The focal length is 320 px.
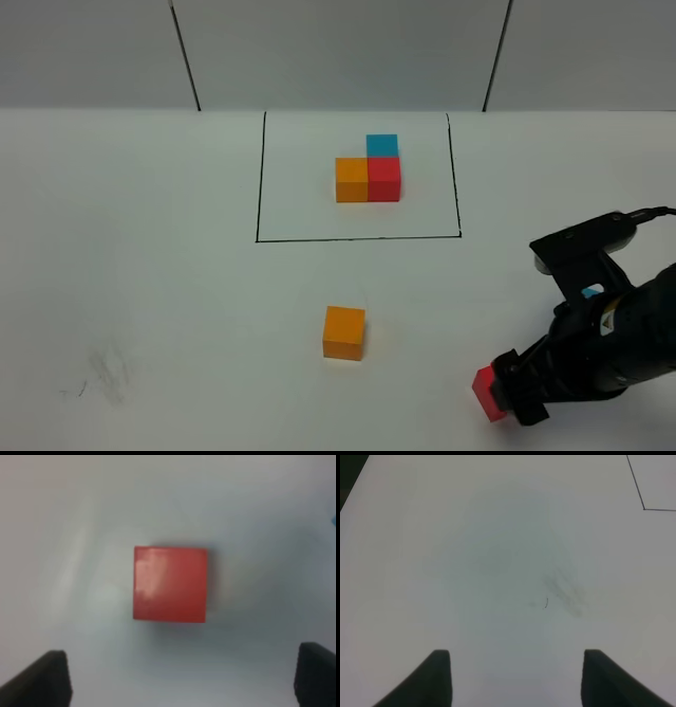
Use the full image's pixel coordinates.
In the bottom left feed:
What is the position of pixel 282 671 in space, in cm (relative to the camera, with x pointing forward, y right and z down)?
(20.9, 7.5, 5.8)

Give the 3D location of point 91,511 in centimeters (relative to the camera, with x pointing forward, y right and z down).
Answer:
(21.3, -5.0, -4.8)

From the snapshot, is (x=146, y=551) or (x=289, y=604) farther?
(x=289, y=604)

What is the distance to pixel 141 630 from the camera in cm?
21.5

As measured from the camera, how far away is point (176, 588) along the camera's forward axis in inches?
6.76

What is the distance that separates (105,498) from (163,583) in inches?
3.12

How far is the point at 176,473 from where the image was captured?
20.7 cm

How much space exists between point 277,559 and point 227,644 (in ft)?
0.210

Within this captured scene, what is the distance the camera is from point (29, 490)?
0.216 meters

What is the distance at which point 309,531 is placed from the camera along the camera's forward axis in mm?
203

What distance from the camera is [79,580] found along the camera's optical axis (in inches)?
8.53

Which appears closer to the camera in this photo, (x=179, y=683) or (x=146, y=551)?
(x=146, y=551)

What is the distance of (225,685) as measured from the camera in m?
0.213

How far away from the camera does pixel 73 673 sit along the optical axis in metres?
0.221

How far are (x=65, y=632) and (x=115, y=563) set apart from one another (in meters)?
0.060

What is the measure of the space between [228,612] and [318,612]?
5.7 centimetres
